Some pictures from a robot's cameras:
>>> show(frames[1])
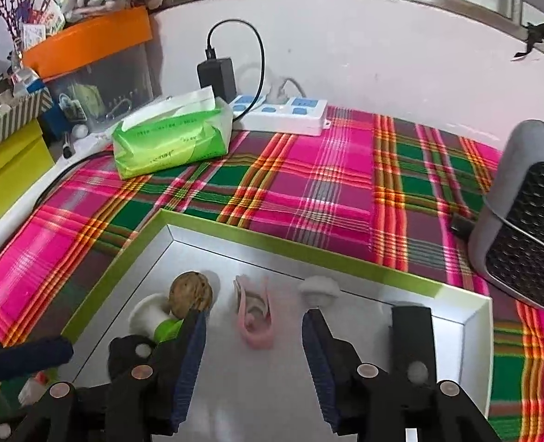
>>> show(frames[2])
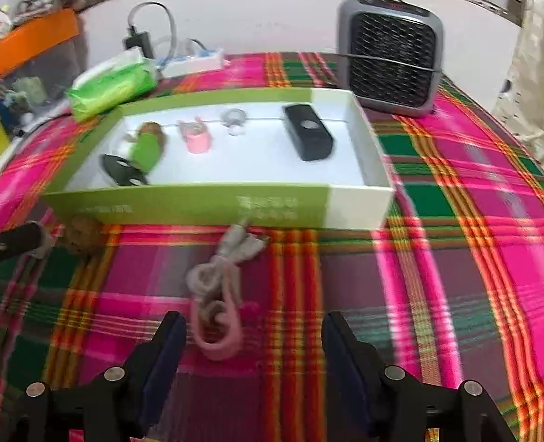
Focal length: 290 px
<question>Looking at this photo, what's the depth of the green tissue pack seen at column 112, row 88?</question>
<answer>Approx. 34.1 cm.</answer>
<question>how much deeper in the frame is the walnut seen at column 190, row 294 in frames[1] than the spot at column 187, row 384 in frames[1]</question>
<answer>Approx. 8.4 cm.</answer>
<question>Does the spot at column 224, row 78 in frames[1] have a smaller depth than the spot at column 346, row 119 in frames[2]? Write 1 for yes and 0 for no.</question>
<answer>0</answer>
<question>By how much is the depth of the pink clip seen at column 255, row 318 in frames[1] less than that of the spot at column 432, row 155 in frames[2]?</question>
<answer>7.6 cm.</answer>
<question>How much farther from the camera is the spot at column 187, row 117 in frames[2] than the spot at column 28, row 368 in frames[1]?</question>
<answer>17.9 cm.</answer>
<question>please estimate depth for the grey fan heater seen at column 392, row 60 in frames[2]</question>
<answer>Approx. 24.2 cm.</answer>
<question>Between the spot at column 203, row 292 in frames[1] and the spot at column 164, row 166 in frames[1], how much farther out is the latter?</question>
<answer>Approx. 13.0 cm.</answer>
